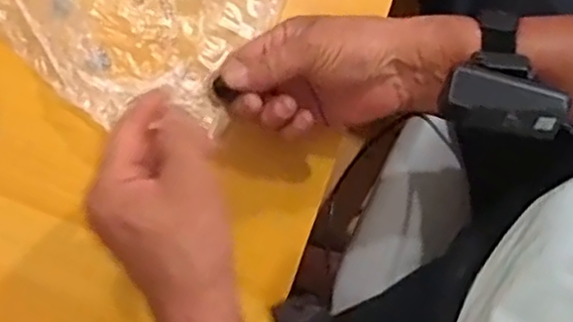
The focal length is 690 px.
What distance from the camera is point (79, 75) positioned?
50.4 cm

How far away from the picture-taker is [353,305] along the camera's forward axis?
0.613 meters

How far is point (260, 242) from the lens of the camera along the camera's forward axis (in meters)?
0.509

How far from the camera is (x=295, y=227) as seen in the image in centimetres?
50.6

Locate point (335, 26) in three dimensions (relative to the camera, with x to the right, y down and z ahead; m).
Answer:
(0.031, -0.086, 0.434)

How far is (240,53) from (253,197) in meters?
0.106

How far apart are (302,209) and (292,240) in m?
0.023

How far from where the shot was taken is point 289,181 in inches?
20.08

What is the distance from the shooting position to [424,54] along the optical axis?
435 millimetres

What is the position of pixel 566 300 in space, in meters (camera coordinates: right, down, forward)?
(0.132, 0.064, 0.342)

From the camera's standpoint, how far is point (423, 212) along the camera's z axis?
0.626m

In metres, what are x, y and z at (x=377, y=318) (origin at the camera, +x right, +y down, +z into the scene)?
(0.076, 0.130, 0.612)

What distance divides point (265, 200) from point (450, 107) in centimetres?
16.0

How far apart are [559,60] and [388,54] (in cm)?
10.2

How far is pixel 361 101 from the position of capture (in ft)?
1.511

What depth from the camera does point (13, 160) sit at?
1.694 feet
